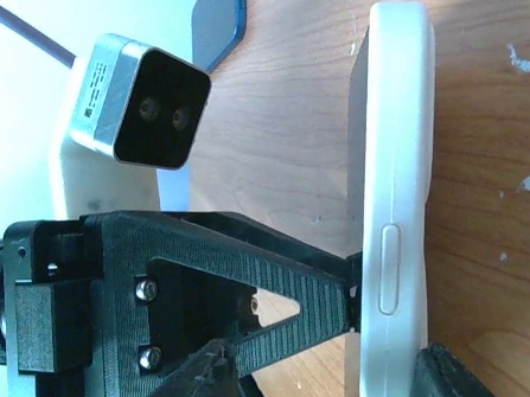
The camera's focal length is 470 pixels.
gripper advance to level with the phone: 318 mm
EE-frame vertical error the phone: Up 36 mm
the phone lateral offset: Left 85 mm
